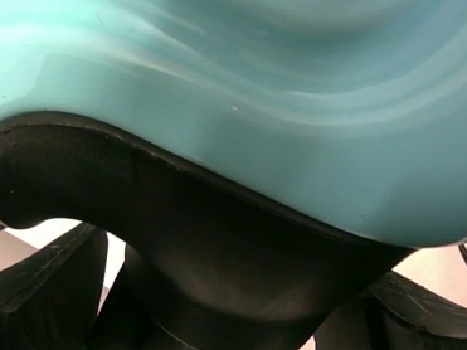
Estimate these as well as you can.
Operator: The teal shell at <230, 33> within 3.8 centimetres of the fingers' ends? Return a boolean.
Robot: False
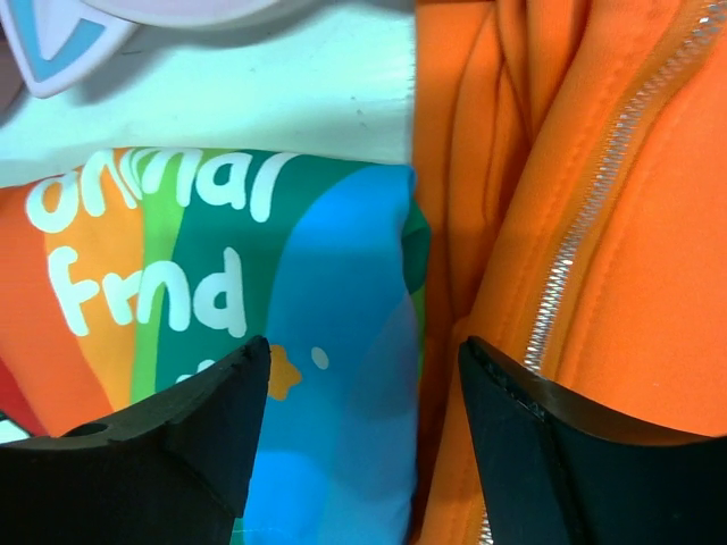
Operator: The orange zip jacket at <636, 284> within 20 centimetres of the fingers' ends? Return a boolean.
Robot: True
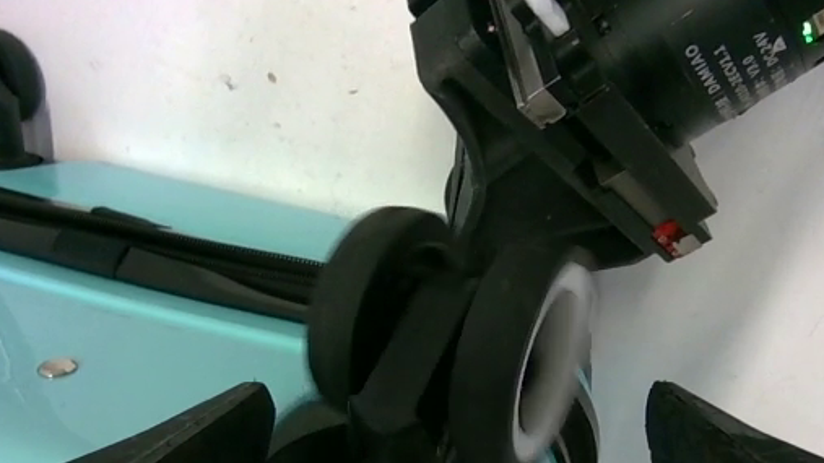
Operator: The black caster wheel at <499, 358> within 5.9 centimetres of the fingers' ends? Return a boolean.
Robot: True
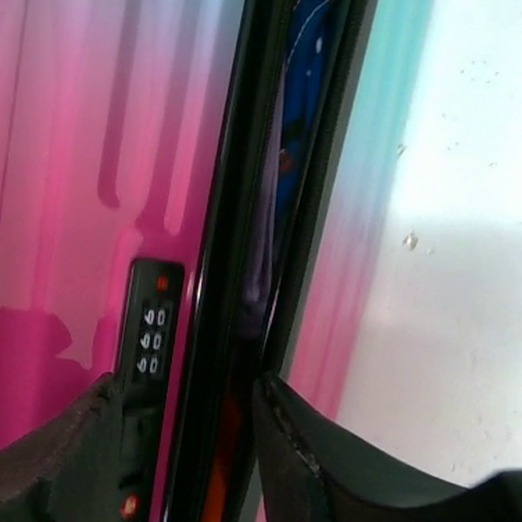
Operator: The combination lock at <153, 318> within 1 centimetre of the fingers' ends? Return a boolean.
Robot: False
